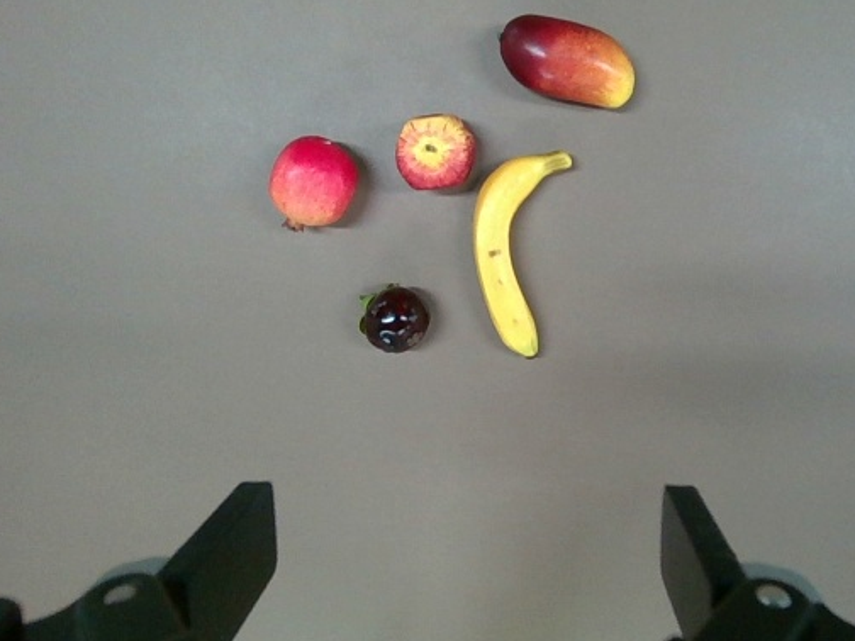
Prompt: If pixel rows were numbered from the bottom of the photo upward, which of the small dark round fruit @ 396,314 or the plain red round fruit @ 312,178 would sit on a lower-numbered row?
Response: the small dark round fruit

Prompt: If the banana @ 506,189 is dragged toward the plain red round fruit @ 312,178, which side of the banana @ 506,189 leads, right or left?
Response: left

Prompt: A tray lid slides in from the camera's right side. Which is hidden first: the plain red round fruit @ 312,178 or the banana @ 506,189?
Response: the banana

